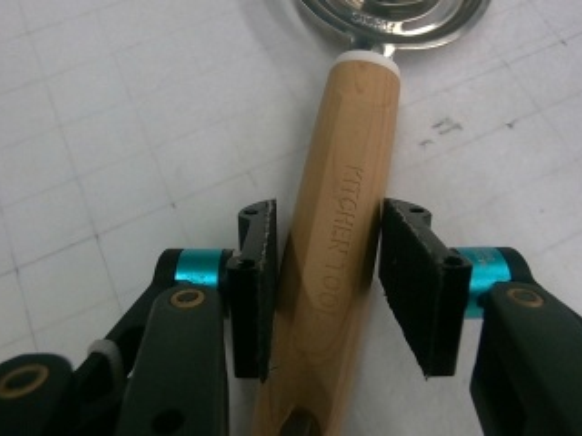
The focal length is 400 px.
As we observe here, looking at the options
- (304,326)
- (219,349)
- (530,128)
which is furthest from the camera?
(530,128)

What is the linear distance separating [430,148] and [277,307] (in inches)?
2.92

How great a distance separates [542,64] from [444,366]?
0.117 m

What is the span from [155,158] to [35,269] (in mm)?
46

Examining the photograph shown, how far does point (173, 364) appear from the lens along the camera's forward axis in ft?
0.162

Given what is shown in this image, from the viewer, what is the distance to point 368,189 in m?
0.090

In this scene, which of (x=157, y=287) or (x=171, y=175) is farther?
(x=171, y=175)

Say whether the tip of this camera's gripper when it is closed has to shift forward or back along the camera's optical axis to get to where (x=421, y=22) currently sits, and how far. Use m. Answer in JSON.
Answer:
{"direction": "forward", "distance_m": 0.023}

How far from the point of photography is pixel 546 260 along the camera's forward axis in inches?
4.47

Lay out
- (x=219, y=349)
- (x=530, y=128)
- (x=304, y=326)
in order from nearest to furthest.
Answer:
(x=219, y=349) → (x=304, y=326) → (x=530, y=128)

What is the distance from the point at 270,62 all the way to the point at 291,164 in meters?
0.038

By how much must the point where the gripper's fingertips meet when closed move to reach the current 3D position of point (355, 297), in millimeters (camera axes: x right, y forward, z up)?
(6, -29, -8)

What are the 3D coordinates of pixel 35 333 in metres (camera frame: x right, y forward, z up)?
(-0.069, 0.105, -0.031)

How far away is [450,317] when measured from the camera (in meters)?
0.067

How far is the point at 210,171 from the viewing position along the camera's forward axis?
0.120m

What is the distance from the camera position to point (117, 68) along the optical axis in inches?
5.11

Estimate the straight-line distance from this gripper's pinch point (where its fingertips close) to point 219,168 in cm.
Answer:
3.9

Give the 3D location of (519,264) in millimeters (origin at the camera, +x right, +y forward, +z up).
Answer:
(41, 71, -8)

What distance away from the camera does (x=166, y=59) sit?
0.131 meters

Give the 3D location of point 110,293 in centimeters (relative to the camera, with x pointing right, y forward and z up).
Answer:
(-5.0, 10.9, -2.1)

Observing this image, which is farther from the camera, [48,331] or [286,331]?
[48,331]

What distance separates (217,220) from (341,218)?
0.043 m

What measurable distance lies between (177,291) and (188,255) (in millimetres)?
11

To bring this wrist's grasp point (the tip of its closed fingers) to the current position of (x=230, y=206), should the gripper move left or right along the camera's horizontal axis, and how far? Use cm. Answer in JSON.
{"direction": "left", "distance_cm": 2.6}

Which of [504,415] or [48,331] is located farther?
[48,331]

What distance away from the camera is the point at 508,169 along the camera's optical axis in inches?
4.80

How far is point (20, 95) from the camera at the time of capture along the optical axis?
0.126m
